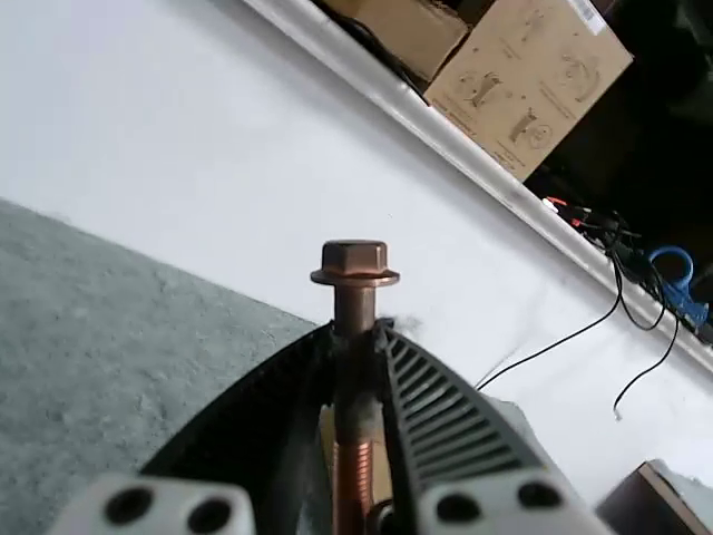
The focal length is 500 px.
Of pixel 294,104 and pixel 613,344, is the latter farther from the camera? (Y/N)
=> Y
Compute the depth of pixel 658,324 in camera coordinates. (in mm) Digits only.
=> 799
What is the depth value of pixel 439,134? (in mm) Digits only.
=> 482
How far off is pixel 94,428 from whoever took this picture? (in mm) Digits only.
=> 278
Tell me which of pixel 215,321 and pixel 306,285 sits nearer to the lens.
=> pixel 215,321
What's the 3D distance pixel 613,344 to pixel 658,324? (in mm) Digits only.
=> 75
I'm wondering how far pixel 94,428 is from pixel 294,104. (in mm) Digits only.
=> 300
